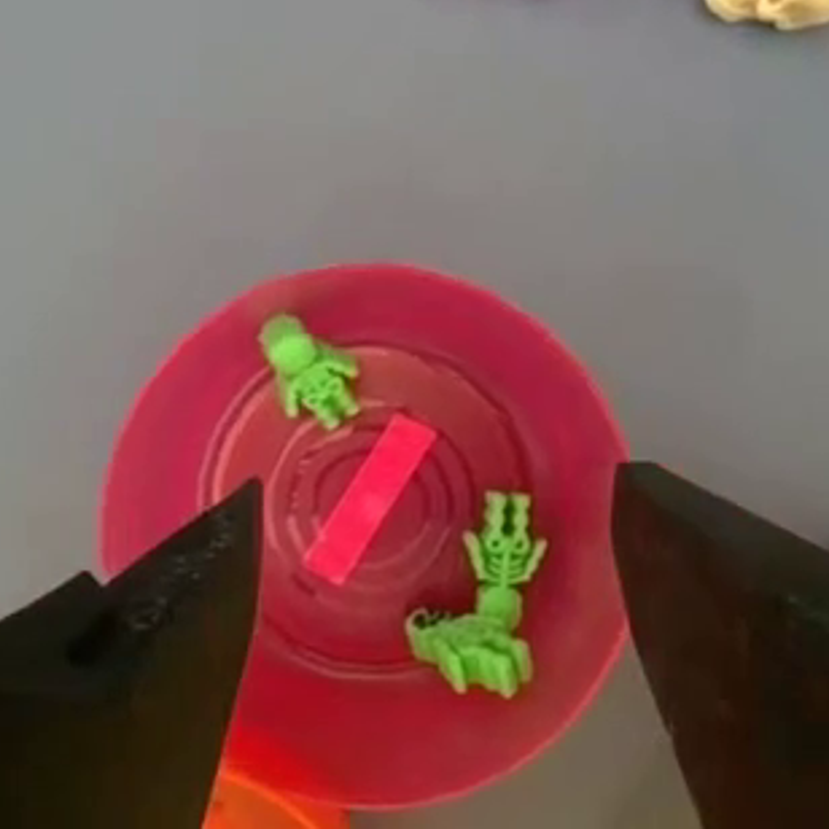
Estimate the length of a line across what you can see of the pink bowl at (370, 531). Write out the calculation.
True size ≈ 11.8 cm
Edge pixels: (238, 301), (532, 758)
Size in pixels = √((532 − 238)² + (758 − 301)²) = 543 px
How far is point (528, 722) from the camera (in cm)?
19.2
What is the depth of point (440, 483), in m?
0.229
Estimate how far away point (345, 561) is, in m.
0.230
